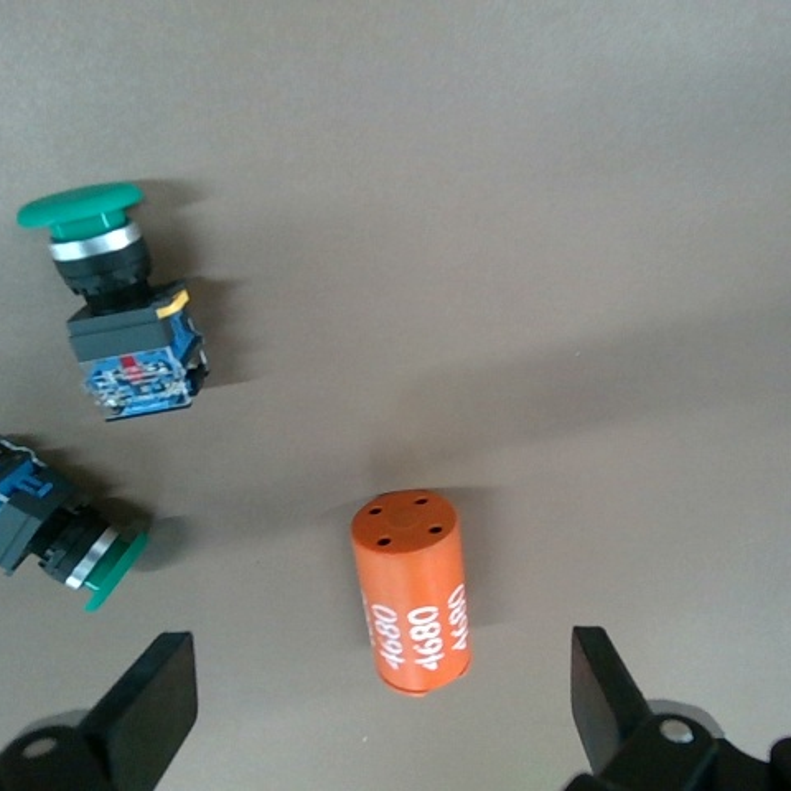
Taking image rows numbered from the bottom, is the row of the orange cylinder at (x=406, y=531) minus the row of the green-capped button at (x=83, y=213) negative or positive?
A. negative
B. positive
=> A
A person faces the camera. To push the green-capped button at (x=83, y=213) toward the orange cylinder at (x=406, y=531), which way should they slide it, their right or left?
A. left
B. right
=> A
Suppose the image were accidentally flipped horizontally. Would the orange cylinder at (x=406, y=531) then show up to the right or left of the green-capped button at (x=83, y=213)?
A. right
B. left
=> B
